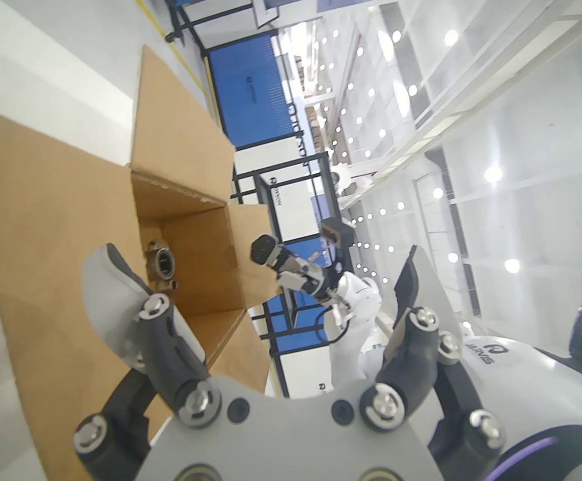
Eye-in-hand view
lens-to-point 190,237 distance (mm): 519
closer one (point 261,187, point 51,311): point 51,311
closest between point 546,303 and point 53,131: point 53,131
point 465,66 camera range (mm): 3673
distance between point 51,311 and point 246,37 (mm): 4347
range to point 246,37 (mm): 3319
